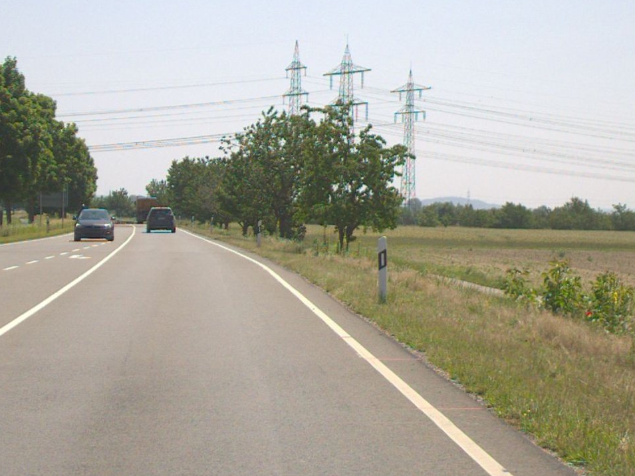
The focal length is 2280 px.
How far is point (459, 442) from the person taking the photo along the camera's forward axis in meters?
14.5

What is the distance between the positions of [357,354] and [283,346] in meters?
1.67

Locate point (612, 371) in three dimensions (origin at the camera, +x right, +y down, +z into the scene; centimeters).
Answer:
(261, 118, 2029)

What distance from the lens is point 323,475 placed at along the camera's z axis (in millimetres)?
12746

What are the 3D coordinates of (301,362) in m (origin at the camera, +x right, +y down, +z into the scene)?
(-0.15, 1.16, 21.46)

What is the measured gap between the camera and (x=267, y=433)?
49.1 feet

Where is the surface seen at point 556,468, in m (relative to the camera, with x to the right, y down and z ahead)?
(1.37, 1.31, 13.11)

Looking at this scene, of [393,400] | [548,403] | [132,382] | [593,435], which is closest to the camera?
[593,435]

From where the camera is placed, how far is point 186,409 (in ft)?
54.3

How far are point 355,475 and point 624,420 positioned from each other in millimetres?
2875

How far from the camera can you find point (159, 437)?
1491cm

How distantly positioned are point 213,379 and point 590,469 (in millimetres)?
6857

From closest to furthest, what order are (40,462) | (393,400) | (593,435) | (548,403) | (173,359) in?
1. (40,462)
2. (593,435)
3. (548,403)
4. (393,400)
5. (173,359)

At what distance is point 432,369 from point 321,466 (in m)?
7.67

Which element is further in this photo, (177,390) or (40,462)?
(177,390)

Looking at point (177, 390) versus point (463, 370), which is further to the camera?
point (463, 370)

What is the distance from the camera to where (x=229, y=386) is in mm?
18749

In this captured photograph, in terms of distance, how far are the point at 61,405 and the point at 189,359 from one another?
505cm

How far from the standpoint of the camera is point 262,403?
17311 millimetres

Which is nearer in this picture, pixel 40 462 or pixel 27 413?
pixel 40 462

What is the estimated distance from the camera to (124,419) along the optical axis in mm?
15874

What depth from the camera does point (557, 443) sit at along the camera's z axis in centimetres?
1452

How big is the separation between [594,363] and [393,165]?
59.0 meters
